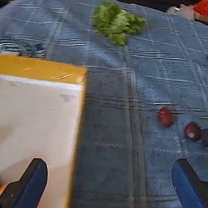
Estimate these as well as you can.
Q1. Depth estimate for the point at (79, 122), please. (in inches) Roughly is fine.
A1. 9 inches

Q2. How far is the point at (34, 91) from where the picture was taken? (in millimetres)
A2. 311 millimetres

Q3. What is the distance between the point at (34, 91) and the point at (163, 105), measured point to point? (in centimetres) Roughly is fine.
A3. 21 centimetres

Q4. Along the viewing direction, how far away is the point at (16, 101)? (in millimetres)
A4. 294 millimetres

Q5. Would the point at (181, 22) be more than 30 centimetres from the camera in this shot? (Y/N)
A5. Y

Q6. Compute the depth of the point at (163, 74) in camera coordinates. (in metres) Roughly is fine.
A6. 0.39 metres

